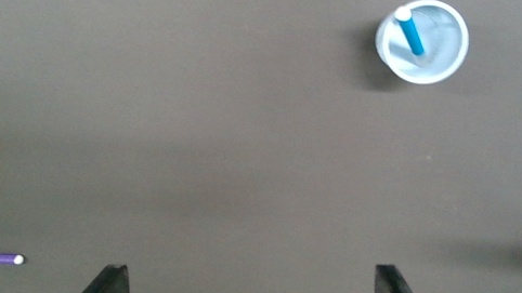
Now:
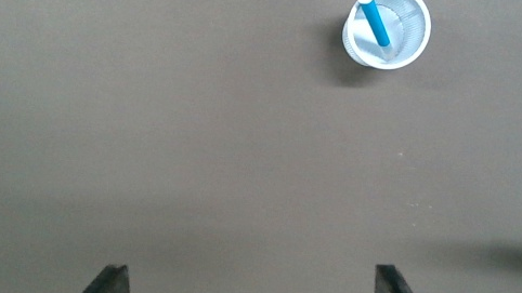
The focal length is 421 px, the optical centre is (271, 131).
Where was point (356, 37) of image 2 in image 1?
[391, 44]
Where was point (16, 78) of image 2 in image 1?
[58, 75]
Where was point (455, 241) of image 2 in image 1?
[477, 241]
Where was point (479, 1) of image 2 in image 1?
[518, 7]
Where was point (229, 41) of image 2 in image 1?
[262, 44]
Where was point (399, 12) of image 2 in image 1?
[435, 20]
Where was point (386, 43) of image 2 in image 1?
[420, 52]
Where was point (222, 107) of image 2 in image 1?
[255, 108]
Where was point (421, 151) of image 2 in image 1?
[449, 155]
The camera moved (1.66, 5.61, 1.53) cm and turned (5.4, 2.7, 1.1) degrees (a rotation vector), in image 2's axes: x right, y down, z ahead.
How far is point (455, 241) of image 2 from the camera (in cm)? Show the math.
Same point in image 1: (477, 241)
Lens distortion: small
With the camera's turn undone = (477, 241) rotated by (-5.4, -2.7, -1.1) degrees = (461, 278)
Disparity in y = 278 - 241 = 37 px
Pixels from centre = 278 - 131 = 147 px
Depth = (focal length * move down - pixels from centre * move ahead) / disparity = (421 * 5.61 - 147 * 1.53) / 37 = (2361.81 - 224.91) / 37 = 2136.9 / 37 = 57.8 cm
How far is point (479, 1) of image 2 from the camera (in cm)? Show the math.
Same point in image 1: (518, 7)
Lens distortion: small
With the camera's turn undone = (518, 7) rotated by (-5.4, -2.7, -1.1) degrees = (485, 47)
Disparity in y = 47 - 1 = 46 px
Pixels from centre = 47 - 131 = -84 px
Depth = (focal length * move down - pixels from centre * move ahead) / disparity = (421 * 5.61 - (-84) * 1.53) / 46 = (2361.81 - (-128.52)) / 46 = 2490.33 / 46 = 54.1 cm
